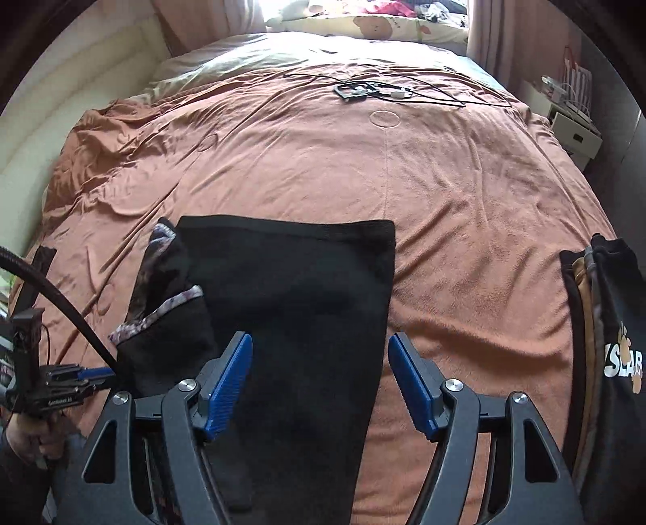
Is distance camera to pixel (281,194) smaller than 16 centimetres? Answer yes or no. no
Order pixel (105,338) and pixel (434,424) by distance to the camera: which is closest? pixel (434,424)
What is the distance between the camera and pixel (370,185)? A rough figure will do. 32 centimetres
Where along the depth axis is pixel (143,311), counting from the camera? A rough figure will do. 24 centimetres
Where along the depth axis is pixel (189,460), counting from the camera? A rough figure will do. 5 centimetres
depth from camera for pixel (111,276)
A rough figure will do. 35 centimetres
